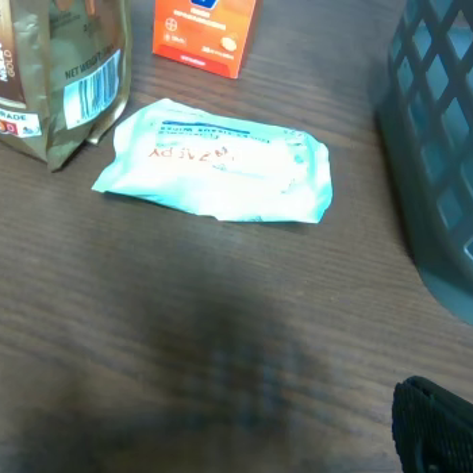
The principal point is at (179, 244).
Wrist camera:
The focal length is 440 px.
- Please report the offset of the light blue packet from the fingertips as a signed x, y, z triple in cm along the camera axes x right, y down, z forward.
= (2.9, -7.4, 13.9)
